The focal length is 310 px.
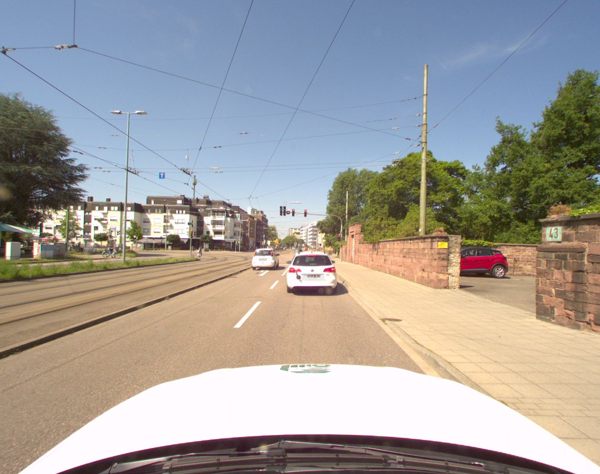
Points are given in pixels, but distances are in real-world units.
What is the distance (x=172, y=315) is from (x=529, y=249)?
8.20m

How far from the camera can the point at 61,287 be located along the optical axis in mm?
10991

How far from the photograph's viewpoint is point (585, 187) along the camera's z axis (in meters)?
24.0

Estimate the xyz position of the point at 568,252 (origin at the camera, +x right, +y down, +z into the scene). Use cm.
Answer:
(508, 30, 576)

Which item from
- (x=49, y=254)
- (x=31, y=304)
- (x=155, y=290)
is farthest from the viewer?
(x=49, y=254)

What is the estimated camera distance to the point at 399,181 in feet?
114

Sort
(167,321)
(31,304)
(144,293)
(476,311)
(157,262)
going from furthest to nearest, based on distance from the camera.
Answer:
(157,262) > (144,293) > (31,304) > (476,311) > (167,321)

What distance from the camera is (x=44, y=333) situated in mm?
5334

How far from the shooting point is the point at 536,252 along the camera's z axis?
6.46 m

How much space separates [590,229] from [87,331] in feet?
30.8

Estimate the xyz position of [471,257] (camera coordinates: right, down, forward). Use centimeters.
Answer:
(925, 110, 1648)

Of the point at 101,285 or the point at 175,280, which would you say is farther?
the point at 175,280

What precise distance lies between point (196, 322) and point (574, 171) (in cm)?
3062

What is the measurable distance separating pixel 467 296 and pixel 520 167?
23.1 m

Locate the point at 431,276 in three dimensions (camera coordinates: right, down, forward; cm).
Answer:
(490, 145, 1136)

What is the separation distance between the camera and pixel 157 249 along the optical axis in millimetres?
79649

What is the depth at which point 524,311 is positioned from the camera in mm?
6715

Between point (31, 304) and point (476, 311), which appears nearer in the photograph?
point (476, 311)

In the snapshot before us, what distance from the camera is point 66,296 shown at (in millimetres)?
9191

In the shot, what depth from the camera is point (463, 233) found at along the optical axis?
44.2 metres

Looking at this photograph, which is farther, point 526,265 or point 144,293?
point 144,293

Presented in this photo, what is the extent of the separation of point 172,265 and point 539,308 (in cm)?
2370

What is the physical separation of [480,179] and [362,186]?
15520 millimetres
